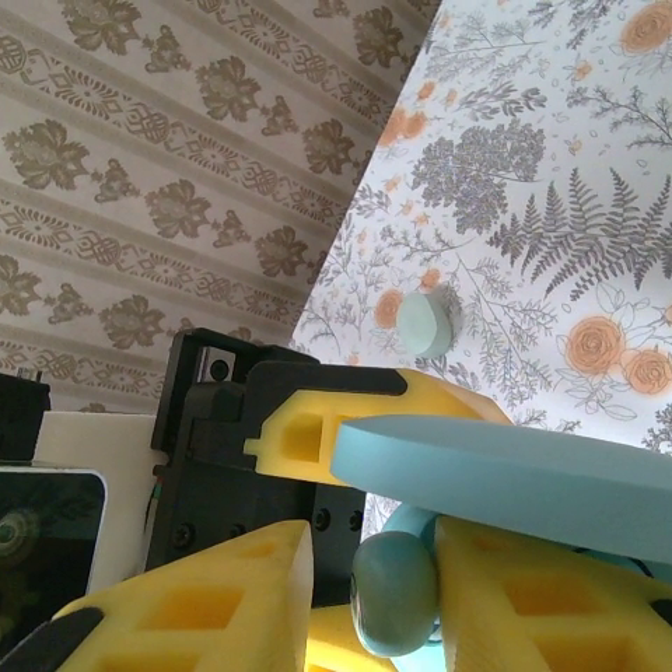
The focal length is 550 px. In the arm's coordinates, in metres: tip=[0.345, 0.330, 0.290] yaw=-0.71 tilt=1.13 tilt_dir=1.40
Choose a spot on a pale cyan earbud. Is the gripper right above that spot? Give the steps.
Pale cyan earbud: pixel (392, 591)
Spot straight below the gripper: (375, 543)
Offset right in the picture ≈ 0.007 m
Offset up in the picture ≈ -0.008 m
Picture right, in the arm's axes = (cos(yaw), sin(yaw)) = (cos(-0.71), sin(-0.71)) = (0.758, -0.652)
Picture up, in the arm's axes = (-sin(yaw), cos(yaw)) = (0.652, 0.758)
Move = offset right * picture right + offset up * picture up = 0.007 * (0.758, -0.652) + (-0.008) * (0.652, 0.758) = (0.000, -0.011) m
New position = tip + move = (0.345, 0.330) + (0.000, -0.011) = (0.345, 0.319) m
Distance to move = sqrt(0.000^2 + (-0.011)^2) = 0.011 m
Lined up (within 0.02 m)? 0.011 < 0.02, so yes
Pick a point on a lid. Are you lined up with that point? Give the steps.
Lid: pixel (546, 483)
Spot straight below the gripper: (375, 543)
Offset right in the picture ≈ 0.040 m
Offset up in the picture ≈ 0.003 m
Picture right, in the arm's axes = (cos(yaw), sin(yaw)) = (cos(-0.71), sin(-0.71)) = (0.758, -0.652)
Picture up, in the arm's axes = (-sin(yaw), cos(yaw)) = (0.652, 0.758)
Move = offset right * picture right + offset up * picture up = 0.040 * (0.758, -0.652) + 0.003 * (0.652, 0.758) = (0.032, -0.024) m
New position = tip + move = (0.345, 0.330) + (0.032, -0.024) = (0.377, 0.306) m
Distance to move = sqrt(0.032^2 + (-0.024)^2) = 0.040 m
Lined up (within 0.02 m)? 0.040 >= 0.02, so no
